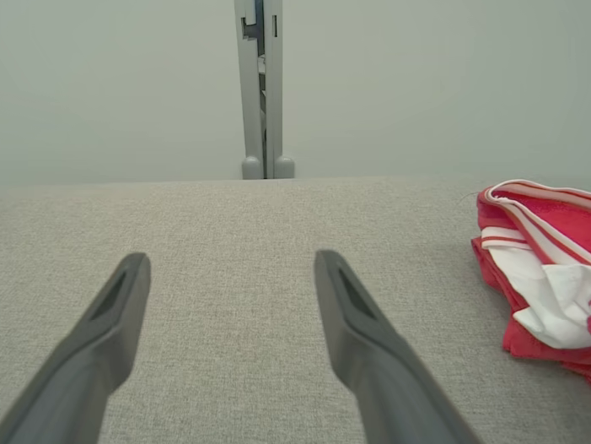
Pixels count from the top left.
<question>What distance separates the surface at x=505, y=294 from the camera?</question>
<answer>Depth: 30.9 centimetres.</answer>
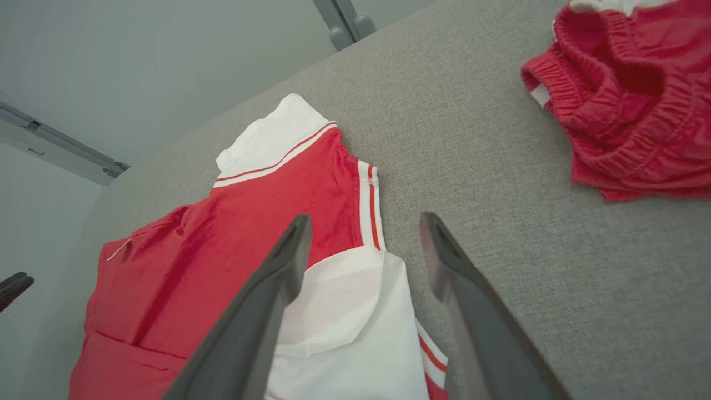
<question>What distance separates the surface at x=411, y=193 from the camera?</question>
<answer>Depth: 21.0 centimetres.</answer>
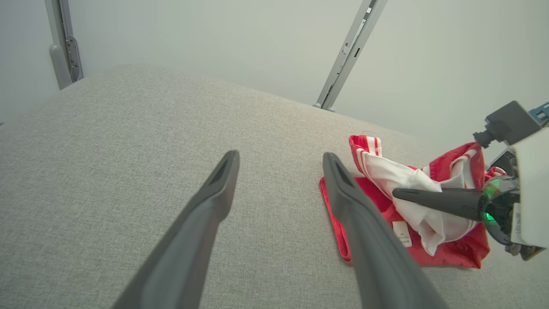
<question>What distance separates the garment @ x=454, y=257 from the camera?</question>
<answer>Depth: 26.2 centimetres.</answer>
